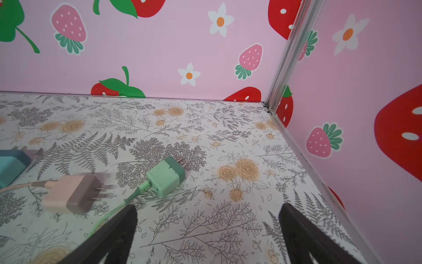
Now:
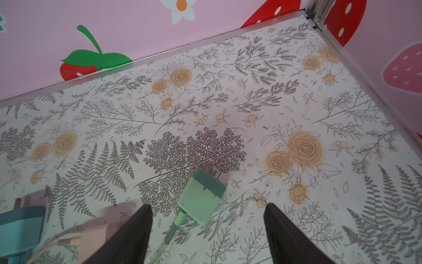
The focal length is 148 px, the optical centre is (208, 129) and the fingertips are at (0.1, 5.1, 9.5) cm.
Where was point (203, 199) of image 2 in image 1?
[166, 173]
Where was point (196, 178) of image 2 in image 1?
[167, 161]
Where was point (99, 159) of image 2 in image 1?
[94, 141]
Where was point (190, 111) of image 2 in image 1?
[175, 130]
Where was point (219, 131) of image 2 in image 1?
[191, 145]
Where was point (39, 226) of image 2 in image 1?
[18, 173]
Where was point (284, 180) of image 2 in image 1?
[228, 184]
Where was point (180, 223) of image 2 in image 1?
[143, 191]
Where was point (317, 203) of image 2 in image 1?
[248, 203]
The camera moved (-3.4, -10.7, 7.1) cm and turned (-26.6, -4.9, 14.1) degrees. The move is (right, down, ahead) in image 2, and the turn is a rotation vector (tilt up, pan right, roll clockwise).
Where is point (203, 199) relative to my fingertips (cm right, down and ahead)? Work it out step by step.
In image 1: (166, 173)
Lens distortion: small
Without the rotation = (166, 173) rotated by (26.6, 4.9, -14.1) degrees = (184, 110)
Disparity in y = 110 - 199 = -89 px
Pixels from centre = 110 - 129 = -19 px
Depth = (focal length * move down - pixels from centre * move ahead) / disparity = (148 * (-10.7) - (-19) * 7.1) / (-89) = (-1583.6 - (-134.9)) / (-89) = -1448.7 / (-89) = 16.3 cm
Right of the camera: about -0.5 cm
Down from the camera: about 7.1 cm
Offset = (right, down, depth) - fingertips = (-0.5, 7.1, 16.3) - (0.1, 5.1, 9.5) = (-0.6, 2.0, 6.8) cm
Would closing now pinch that exact spot? no
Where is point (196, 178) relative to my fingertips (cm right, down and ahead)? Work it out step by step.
In image 1: (167, 161)
Lens distortion: small
Without the rotation = (167, 161) rotated by (26.6, 4.9, -14.1) degrees = (181, 99)
Disparity in y = 99 - 178 = -79 px
Pixels from centre = 99 - 129 = -30 px
Depth = (focal length * move down - pixels from centre * move ahead) / disparity = (148 * (-10.7) - (-30) * 7.1) / (-79) = (-1583.6 - (-213)) / (-79) = -1370.6 / (-79) = 17.3 cm
Right of the camera: about -1.4 cm
Down from the camera: about 5.3 cm
Offset = (right, down, depth) - fingertips = (-1.4, 5.3, 17.3) - (0.1, 5.1, 9.5) = (-1.5, 0.2, 7.8) cm
Would closing now pinch that exact spot? no
